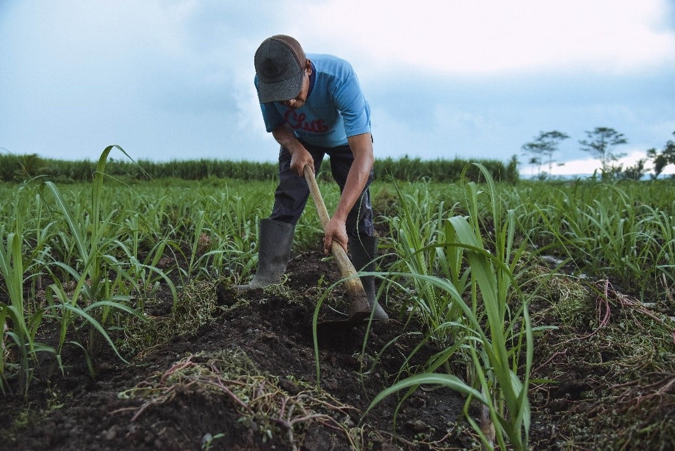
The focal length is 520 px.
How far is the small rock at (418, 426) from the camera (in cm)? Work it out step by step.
Endpoints: (406, 421), (427, 431)
Physical span ≈ 6.4 cm
Span in the image = √((427 − 406)² + (431 − 421)²) = 23 px
Distance from the camera = focal length × physical span ÷ span in the image = 520 × 6.4 ÷ 23 = 144.7 cm
